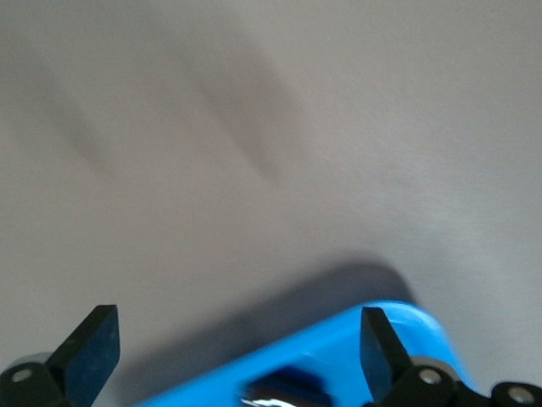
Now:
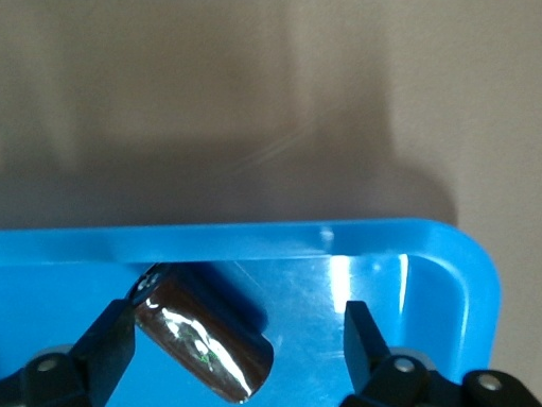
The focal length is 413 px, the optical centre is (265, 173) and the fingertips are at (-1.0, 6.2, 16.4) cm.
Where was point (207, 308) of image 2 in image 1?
[283, 394]
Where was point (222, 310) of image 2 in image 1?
[293, 391]
